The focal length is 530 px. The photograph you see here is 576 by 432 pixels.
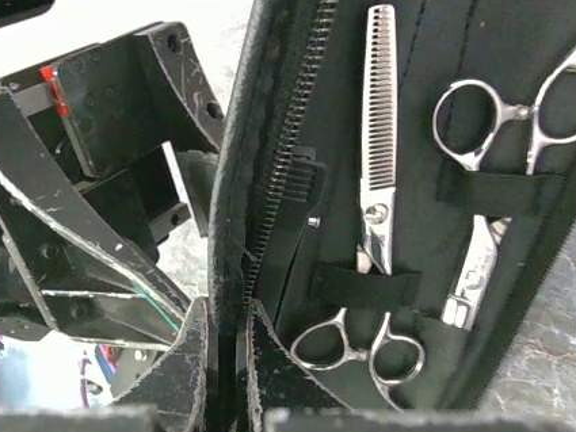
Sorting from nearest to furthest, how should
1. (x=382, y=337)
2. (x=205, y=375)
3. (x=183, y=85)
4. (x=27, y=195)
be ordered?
1. (x=205, y=375)
2. (x=27, y=195)
3. (x=382, y=337)
4. (x=183, y=85)

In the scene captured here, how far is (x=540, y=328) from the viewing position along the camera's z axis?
23.0cm

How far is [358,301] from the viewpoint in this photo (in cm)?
18.1

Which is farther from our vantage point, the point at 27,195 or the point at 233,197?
the point at 27,195

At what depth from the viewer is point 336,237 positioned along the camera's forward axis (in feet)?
0.58

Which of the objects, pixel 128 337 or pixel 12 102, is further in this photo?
pixel 128 337

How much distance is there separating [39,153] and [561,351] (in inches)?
8.45

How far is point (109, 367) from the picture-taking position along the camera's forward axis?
0.48 m

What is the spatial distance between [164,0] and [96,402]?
408 millimetres

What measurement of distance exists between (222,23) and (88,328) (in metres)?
0.32

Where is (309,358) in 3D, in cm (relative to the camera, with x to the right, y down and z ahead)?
(0.7, 5.0, 18.6)

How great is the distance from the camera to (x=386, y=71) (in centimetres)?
16.1

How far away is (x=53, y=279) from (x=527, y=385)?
0.653 feet

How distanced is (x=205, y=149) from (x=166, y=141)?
2.4 centimetres

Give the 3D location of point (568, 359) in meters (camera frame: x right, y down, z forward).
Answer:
(0.112, 0.058, 0.220)

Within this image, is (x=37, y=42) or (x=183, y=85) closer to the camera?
(x=183, y=85)

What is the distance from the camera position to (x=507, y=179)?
17.3 centimetres

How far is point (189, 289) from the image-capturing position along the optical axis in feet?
1.37

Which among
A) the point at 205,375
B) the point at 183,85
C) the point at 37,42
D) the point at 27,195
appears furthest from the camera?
the point at 37,42

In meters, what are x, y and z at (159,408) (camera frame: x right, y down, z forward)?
(-0.019, 0.028, 0.074)

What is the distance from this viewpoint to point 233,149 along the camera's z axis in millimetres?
117

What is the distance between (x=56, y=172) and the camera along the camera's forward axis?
174 millimetres

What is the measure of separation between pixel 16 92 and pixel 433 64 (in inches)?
5.59
